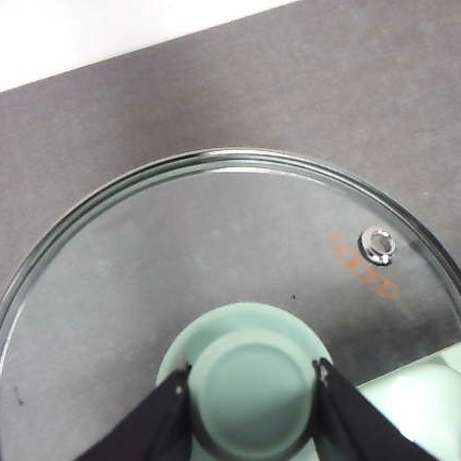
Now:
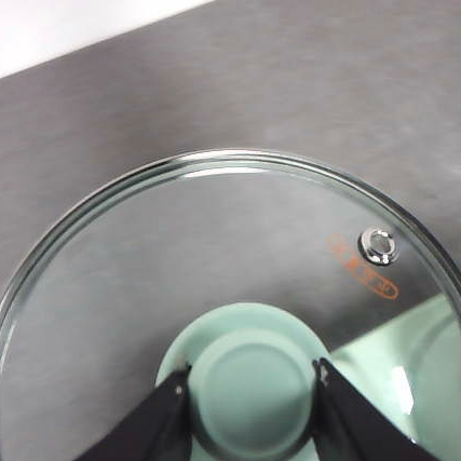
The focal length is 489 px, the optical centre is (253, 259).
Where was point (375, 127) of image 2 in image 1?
out of view
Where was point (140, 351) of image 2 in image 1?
hidden
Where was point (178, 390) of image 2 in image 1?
on the gripper
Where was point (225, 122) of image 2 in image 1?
[312, 119]
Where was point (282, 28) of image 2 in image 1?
[374, 29]
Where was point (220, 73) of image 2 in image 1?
[310, 71]
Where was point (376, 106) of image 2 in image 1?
out of view
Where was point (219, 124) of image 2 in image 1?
[307, 121]
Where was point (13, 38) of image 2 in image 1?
[114, 25]
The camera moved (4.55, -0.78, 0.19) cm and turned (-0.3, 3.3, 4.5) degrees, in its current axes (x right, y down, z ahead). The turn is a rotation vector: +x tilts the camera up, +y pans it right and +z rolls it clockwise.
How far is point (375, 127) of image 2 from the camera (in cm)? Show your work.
In image 1: out of view, so can't triangulate
Estimated depth ≈ 47.2 cm
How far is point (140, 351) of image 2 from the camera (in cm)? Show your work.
In image 1: hidden, so can't triangulate
Estimated depth ≈ 17.1 cm
